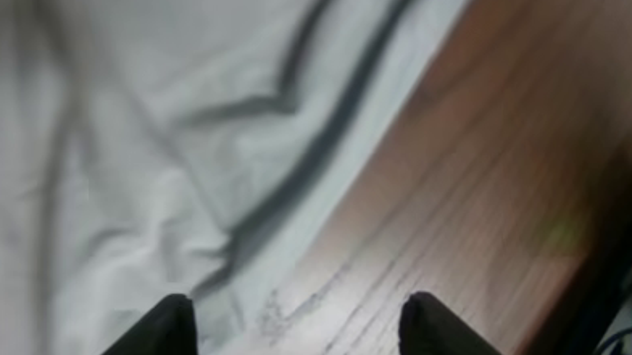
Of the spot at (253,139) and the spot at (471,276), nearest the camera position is the spot at (253,139).
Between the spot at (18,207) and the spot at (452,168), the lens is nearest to the spot at (18,207).
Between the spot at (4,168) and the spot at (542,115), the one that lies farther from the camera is the spot at (542,115).
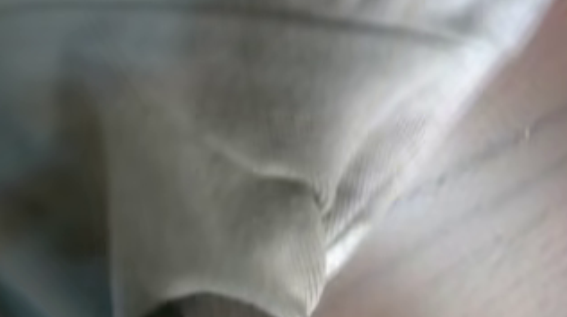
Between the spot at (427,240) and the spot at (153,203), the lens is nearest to the spot at (153,203).
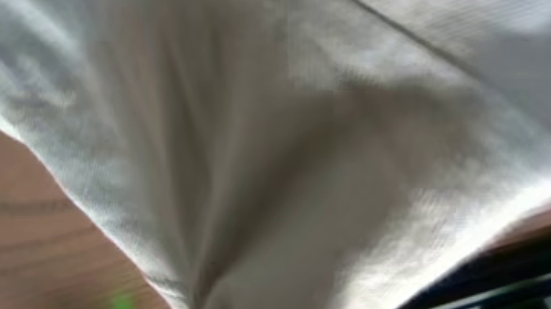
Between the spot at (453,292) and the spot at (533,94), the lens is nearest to the spot at (533,94).
